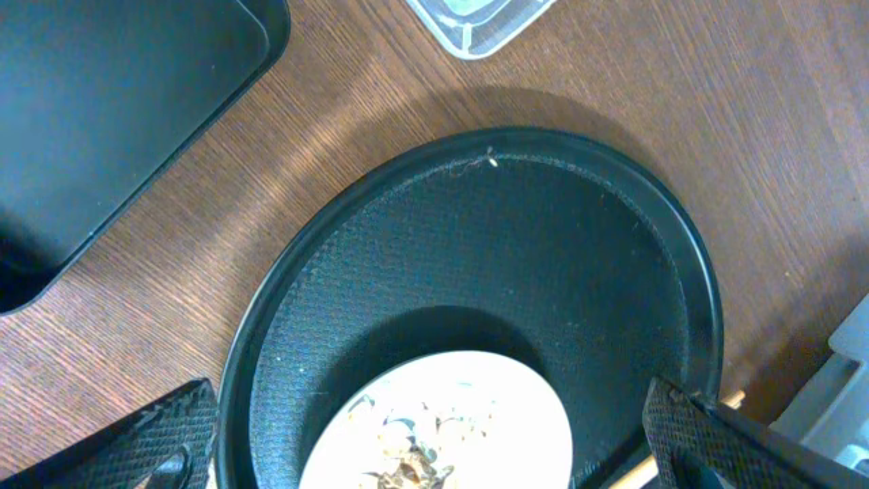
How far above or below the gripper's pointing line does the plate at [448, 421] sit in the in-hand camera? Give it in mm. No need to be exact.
You need 159 mm down.
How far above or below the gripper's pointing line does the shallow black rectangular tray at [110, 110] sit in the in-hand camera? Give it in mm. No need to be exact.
You need 38 mm up.
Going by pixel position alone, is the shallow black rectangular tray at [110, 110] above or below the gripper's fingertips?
In the picture, the shallow black rectangular tray at [110, 110] is above the gripper's fingertips.
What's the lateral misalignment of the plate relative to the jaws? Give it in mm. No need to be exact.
9 mm to the right or so.
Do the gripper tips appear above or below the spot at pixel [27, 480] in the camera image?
The gripper tips appear above the spot at pixel [27, 480] in the camera image.
